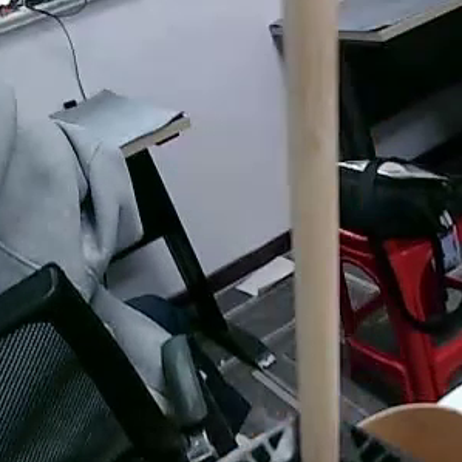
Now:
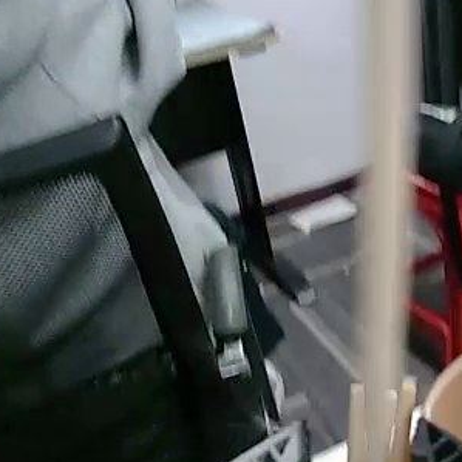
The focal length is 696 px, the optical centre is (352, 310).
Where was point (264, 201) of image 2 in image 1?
[209, 276]
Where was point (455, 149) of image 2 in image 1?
[372, 197]
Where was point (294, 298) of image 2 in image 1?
[254, 365]
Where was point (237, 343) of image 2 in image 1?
[201, 433]
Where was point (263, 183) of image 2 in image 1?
[204, 258]
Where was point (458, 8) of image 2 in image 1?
[353, 59]
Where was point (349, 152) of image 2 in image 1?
[281, 212]
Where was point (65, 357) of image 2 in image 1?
out of view
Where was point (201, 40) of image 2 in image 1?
[117, 145]
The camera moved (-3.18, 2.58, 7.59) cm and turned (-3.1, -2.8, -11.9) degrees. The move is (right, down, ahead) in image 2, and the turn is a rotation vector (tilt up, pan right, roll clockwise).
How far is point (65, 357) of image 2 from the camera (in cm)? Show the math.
In image 1: out of view, so can't triangulate
Depth by eye: about 64.9 cm
